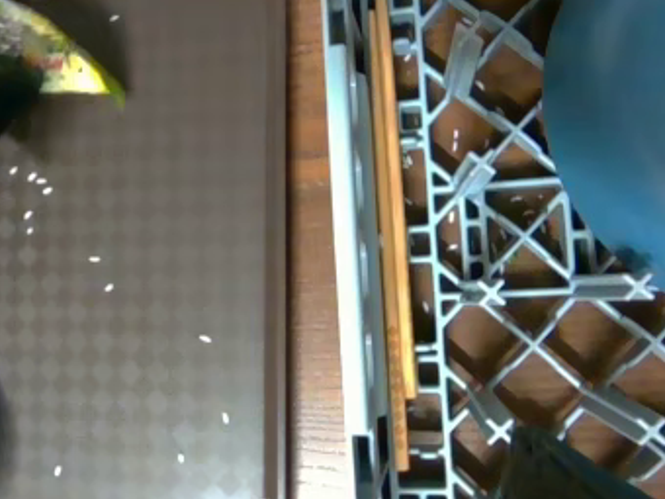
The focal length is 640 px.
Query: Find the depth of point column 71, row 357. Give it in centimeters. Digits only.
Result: 37.1
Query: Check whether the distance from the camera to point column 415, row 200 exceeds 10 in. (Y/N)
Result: Y
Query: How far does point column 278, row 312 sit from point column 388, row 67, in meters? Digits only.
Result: 0.145
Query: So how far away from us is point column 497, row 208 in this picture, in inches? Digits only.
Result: 13.5
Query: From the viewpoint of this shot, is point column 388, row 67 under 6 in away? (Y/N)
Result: N
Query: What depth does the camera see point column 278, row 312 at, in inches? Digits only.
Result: 14.1
